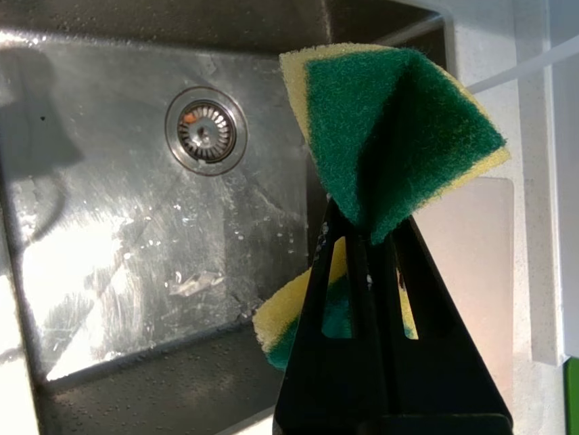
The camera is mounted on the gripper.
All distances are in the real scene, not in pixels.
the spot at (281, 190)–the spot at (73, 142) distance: 26 cm
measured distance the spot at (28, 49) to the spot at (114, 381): 36 cm
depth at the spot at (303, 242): 65 cm
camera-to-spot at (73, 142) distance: 50 cm
